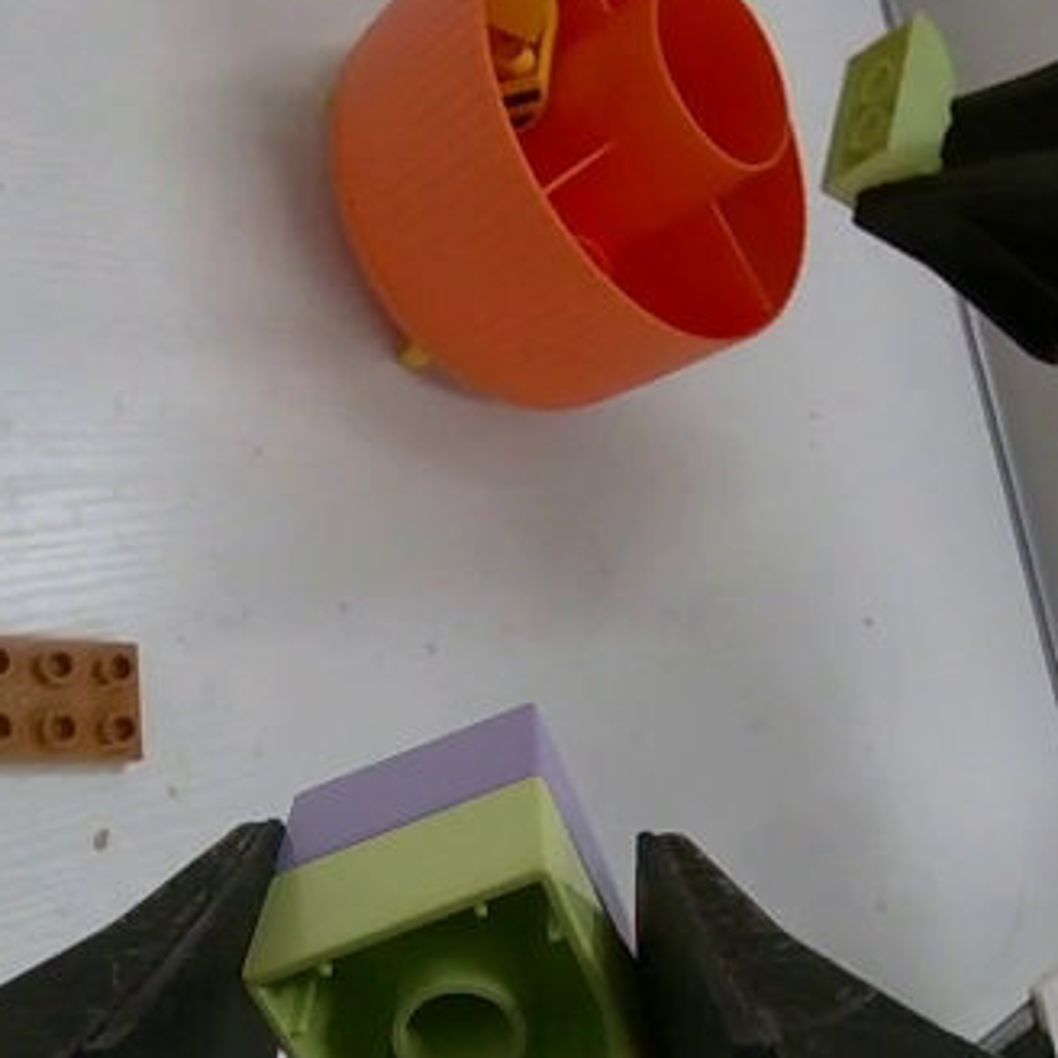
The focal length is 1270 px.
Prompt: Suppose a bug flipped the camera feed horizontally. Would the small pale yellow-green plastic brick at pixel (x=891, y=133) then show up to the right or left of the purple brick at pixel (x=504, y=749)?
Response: Left.

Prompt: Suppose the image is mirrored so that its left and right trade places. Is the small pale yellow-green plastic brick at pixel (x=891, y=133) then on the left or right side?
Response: Left.

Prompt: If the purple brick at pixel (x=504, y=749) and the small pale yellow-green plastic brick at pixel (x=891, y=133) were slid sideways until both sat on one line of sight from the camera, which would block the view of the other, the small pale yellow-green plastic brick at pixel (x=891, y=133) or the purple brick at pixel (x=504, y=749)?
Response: The purple brick.

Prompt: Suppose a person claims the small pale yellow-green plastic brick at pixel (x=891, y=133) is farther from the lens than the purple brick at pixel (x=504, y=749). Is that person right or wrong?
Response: Right.

